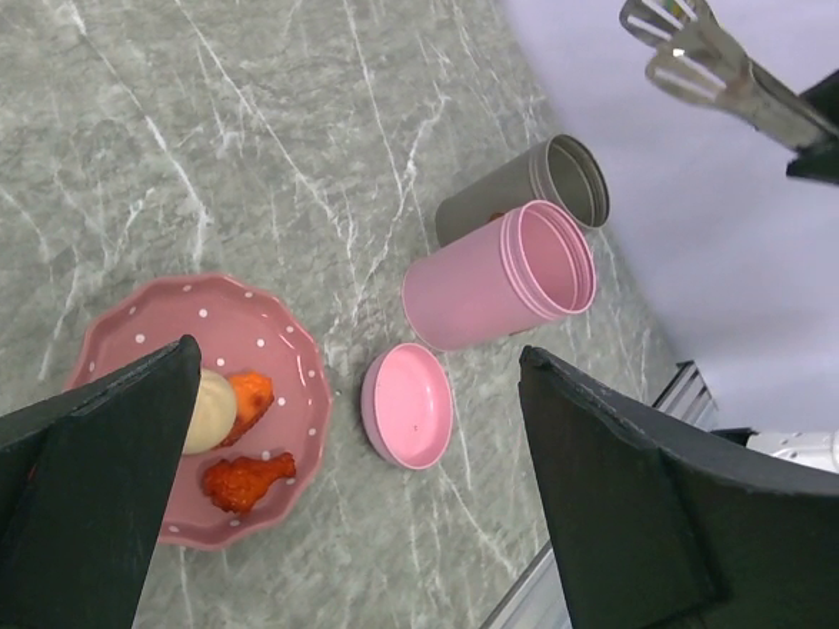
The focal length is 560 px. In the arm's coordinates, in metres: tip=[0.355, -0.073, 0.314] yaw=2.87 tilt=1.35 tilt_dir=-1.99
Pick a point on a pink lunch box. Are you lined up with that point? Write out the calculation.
Pink lunch box: pixel (496, 279)
Spot straight below the gripper: (118, 462)
Offset right in the picture ≈ 0.249 m
Offset up in the picture ≈ 0.161 m
Picture right, in the arm's axes = (cos(yaw), sin(yaw)) = (cos(2.87), sin(2.87)) = (-0.963, 0.268)
Picture up, in the arm's axes = (-sin(yaw), cos(yaw)) = (-0.268, -0.963)
Move = offset right × picture right + offset up × picture up = 0.249 × (-0.963, 0.268) + 0.161 × (-0.268, -0.963) = (-0.283, -0.088) m
New position = tip + move = (0.355, -0.073) + (-0.283, -0.088) = (0.072, -0.161) m
Length of the move = √((-0.283)² + (-0.088)²) = 0.296 m
Lined up (within 0.02 m)? 0.296 ≥ 0.02, so no
